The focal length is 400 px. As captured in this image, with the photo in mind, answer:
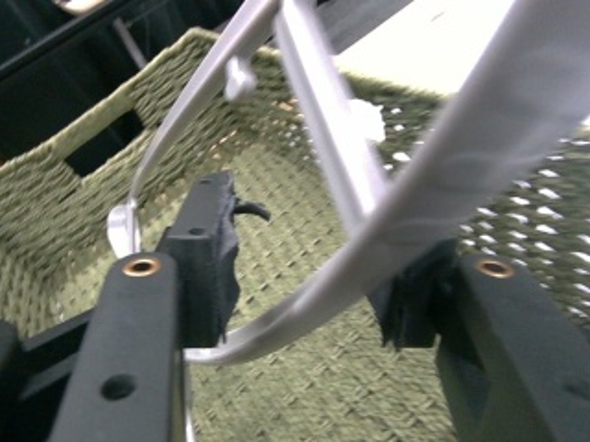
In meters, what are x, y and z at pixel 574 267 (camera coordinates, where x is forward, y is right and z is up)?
(0.181, 0.121, -0.021)

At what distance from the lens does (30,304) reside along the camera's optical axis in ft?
1.072

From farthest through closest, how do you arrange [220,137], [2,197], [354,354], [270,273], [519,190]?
[220,137] → [2,197] → [270,273] → [354,354] → [519,190]

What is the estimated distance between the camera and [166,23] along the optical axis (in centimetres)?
171.1

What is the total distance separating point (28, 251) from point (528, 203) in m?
0.392

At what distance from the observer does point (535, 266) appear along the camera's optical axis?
0.201 metres

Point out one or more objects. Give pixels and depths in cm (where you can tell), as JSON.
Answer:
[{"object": "utensil", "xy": [448, 174]}, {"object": "basket floor", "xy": [312, 387], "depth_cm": 23.0}]

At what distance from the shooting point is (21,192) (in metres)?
0.333

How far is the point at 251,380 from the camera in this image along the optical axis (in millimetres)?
245

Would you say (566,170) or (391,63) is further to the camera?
(391,63)

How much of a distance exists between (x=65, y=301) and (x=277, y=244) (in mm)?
210

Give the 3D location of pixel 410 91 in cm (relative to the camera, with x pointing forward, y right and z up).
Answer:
(18.7, 5.2, 6.0)

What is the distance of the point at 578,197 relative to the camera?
0.157m

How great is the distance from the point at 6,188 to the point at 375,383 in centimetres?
33.1

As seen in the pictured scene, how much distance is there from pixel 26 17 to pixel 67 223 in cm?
130.5

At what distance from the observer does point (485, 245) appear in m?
0.223

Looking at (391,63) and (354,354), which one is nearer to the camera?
(354,354)

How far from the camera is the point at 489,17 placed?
0.435m
